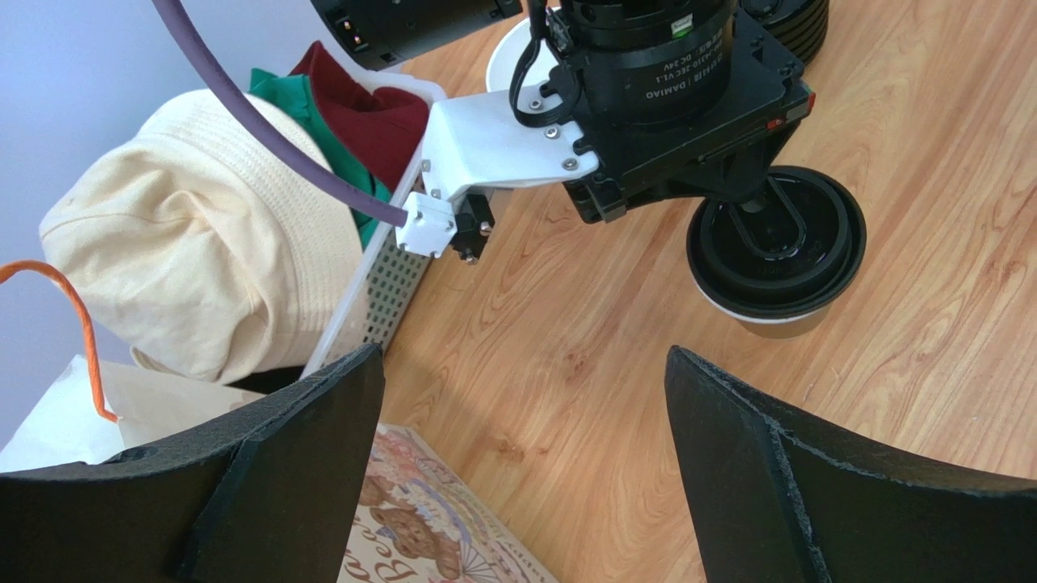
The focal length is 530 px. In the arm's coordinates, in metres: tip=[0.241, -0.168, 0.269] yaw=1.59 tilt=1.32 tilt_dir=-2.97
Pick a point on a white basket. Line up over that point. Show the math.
White basket: at (365, 321)
Where the gripper would land: (714, 455)
Error right in the image ≈ -0.269 m
Error up in the image ≈ 0.120 m
Image right, in the arm's axes = (cos(yaw), sin(yaw)) = (cos(1.59), sin(1.59)) = (-0.019, 1.000)
Image up, in the arm's axes = (-sin(yaw), cos(yaw)) = (-1.000, -0.019)
Move = error right · image right + error up · image up = -0.269 · (-0.019, 1.000) + 0.120 · (-1.000, -0.019) = (-0.115, -0.271) m
New position = tip + move = (0.241, -0.168) + (-0.115, -0.271) = (0.126, -0.439) m
Distance to move = √((-0.115)² + (-0.271)²) = 0.294 m
Lined up before the move (within 0.02 m)? 0.294 ≥ 0.02, so no
